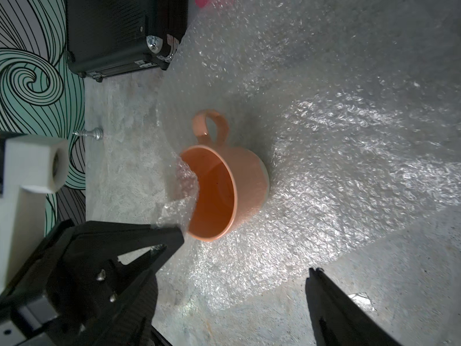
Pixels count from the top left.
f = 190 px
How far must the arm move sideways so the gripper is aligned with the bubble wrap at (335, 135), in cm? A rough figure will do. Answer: 11 centimetres right.
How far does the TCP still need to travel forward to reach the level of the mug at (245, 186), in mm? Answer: 100 millimetres.
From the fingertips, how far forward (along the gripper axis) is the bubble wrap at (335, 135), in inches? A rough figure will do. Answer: 6 inches.
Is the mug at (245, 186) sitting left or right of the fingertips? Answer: Right.
